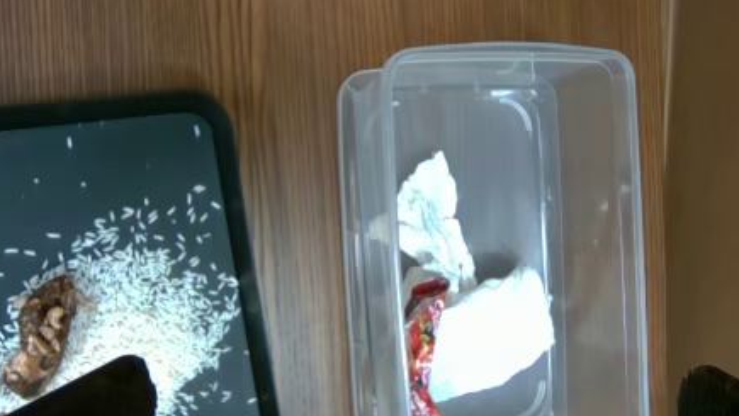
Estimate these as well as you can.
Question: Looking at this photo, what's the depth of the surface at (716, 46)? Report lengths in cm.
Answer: 50.2

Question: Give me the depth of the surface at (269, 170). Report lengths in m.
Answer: 0.395

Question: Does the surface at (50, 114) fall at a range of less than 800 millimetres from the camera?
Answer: yes

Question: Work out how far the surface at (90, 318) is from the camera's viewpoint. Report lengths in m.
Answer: 0.362

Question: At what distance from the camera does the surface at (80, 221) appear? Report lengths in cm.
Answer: 35.8

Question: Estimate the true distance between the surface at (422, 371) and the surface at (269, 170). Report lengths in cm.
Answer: 17.5

